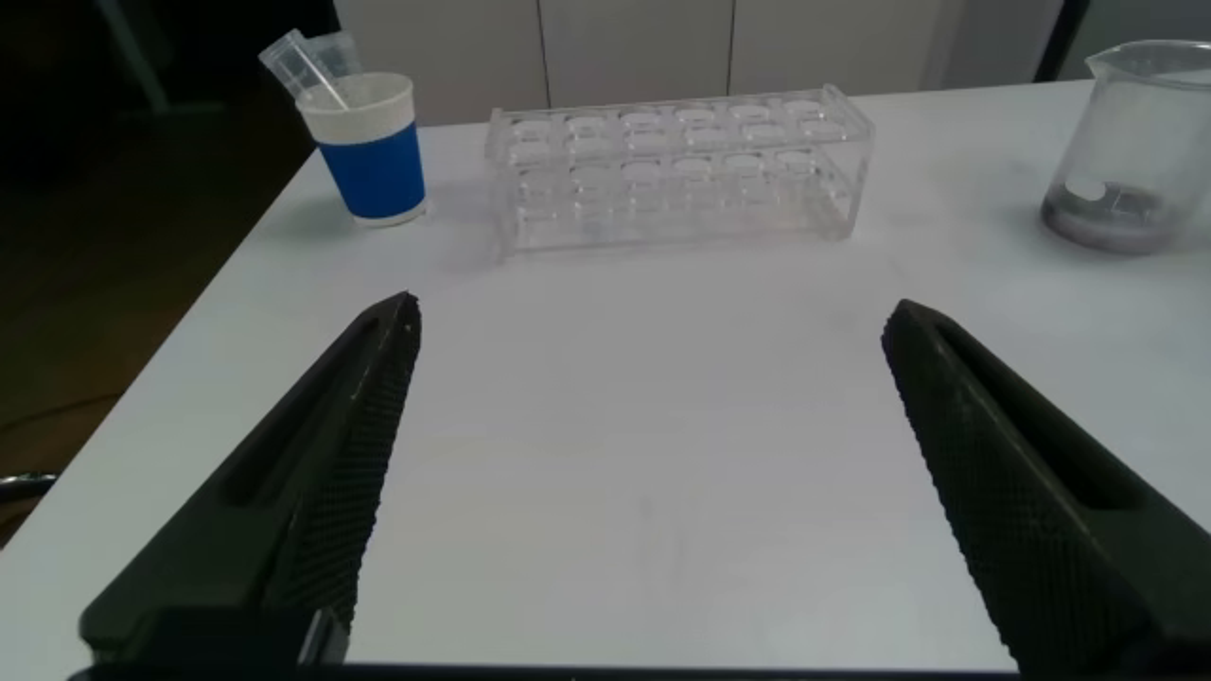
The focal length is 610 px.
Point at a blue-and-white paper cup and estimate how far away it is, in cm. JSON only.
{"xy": [364, 133], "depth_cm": 40.4}
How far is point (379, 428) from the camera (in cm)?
9.6
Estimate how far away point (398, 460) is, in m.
0.291
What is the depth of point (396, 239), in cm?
44.5
